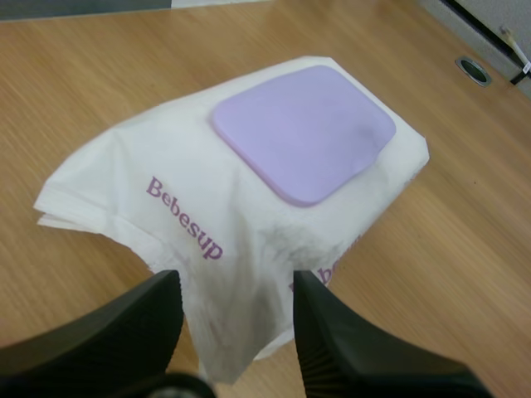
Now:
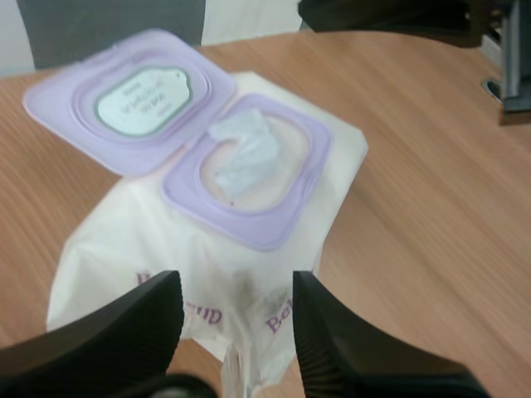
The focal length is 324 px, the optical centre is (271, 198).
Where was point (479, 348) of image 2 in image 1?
[475, 321]
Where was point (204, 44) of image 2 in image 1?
[174, 7]
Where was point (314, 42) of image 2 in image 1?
[292, 12]
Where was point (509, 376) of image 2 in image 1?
[503, 347]
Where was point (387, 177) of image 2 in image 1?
hidden
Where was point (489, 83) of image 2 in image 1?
[463, 61]
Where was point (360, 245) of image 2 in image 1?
hidden
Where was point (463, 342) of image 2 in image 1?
[460, 316]
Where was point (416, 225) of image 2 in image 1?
[407, 199]
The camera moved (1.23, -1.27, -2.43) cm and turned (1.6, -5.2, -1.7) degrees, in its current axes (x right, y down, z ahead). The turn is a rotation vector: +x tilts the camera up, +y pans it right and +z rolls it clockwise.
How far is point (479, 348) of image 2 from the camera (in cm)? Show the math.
Match in image 1: (475, 321)
Lens distortion: small
Corrected for the turn = (475, 321) rotated by (-1.6, 5.2, 1.7) degrees = (517, 347)
Shift in x = 517 - 479 = 38 px
Pixels from centre = 517 - 271 = 246 px
Depth = (focal length × move right - pixels from centre × move ahead) / shift = (324 × 1.23 - 246 × (-2.43)) / 38 = (398.52 - (-597.78)) / 38 = 996.3 / 38 = 26.2 cm
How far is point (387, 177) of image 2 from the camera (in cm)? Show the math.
Match in image 1: hidden, so can't triangulate
Depth ≈ 33.0 cm
